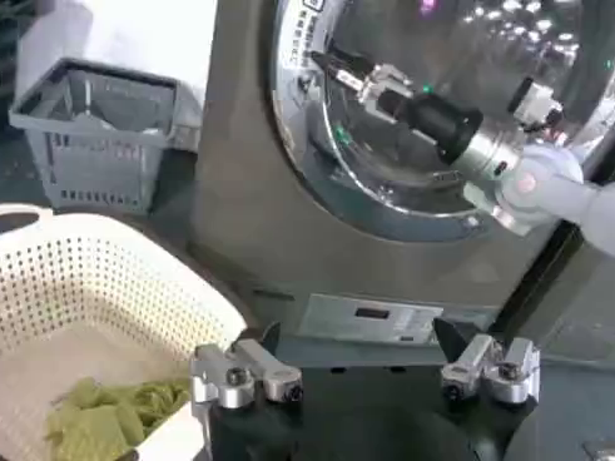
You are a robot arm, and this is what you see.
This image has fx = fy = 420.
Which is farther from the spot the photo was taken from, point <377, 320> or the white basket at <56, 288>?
point <377, 320>
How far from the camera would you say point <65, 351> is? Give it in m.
roughly 0.671 meters
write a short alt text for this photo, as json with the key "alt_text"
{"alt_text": "a robot arm reaching toward the round door of a front-loading laundry machine, with laundry baskets nearby"}
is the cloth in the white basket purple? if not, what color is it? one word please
green
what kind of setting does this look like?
it looks like a laundry setup, with a front-loading machine and baskets next to it.
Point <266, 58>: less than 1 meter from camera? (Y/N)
Y
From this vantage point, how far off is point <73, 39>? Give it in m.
roughly 1.058 meters
